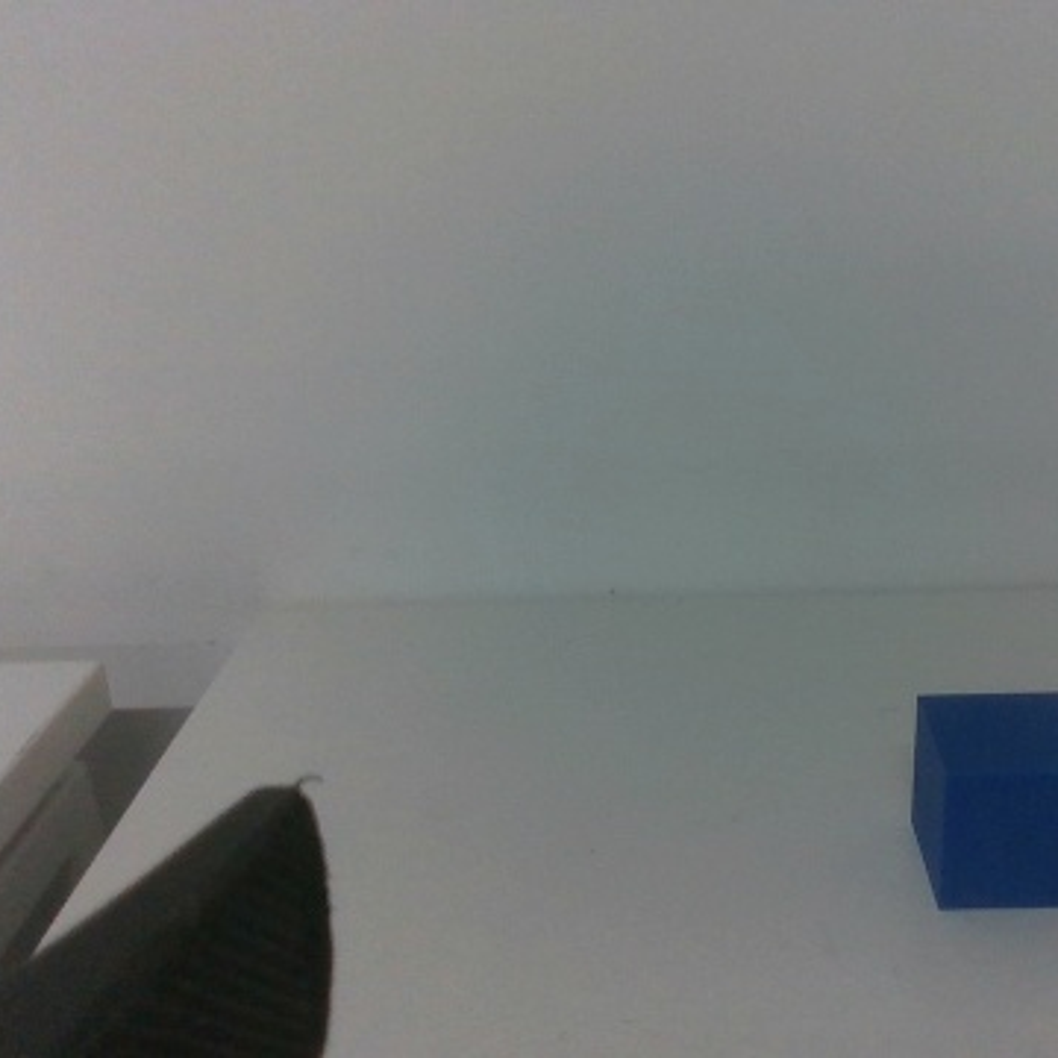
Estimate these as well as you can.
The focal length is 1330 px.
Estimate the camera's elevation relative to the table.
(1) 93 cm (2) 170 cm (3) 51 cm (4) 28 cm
(4) 28 cm
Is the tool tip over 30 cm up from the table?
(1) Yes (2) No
(2) No
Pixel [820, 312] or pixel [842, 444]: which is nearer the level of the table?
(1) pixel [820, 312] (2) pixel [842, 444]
(2) pixel [842, 444]
